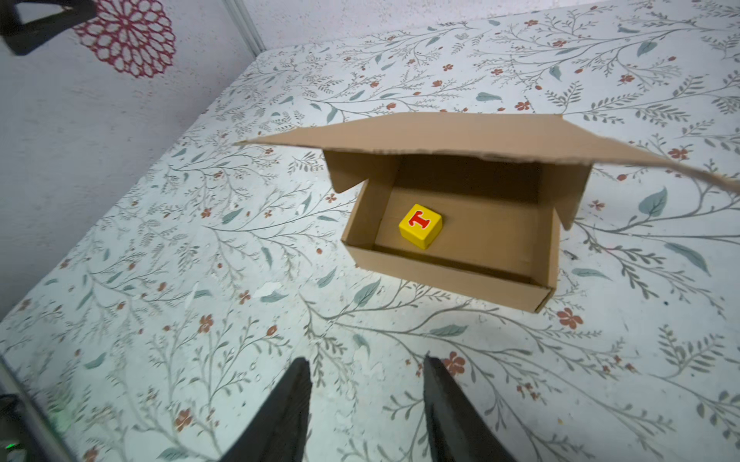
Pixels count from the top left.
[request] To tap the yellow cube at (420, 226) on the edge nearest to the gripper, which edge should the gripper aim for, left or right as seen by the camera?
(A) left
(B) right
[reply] (A) left
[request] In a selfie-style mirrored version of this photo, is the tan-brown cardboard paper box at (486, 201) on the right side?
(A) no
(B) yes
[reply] (A) no
